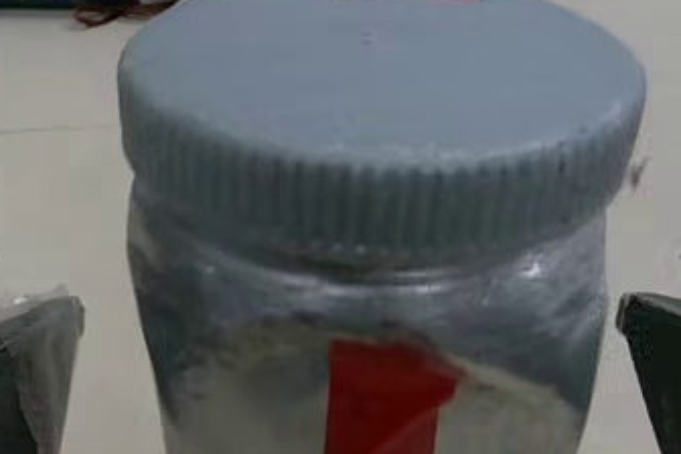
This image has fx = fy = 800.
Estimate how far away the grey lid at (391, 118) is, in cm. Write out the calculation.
Real size ~ 4.1 cm
Edges: (120, 105), (634, 131)
Size in pixels = sqrt((634 - 120)**2 + (131 - 105)**2) = 515 px
Depth = focal length * real size / size in pixels = 800 * 4.1 / 515 = 6.4 cm
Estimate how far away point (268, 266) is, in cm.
6.2
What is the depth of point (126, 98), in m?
0.065
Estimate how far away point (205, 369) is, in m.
0.069
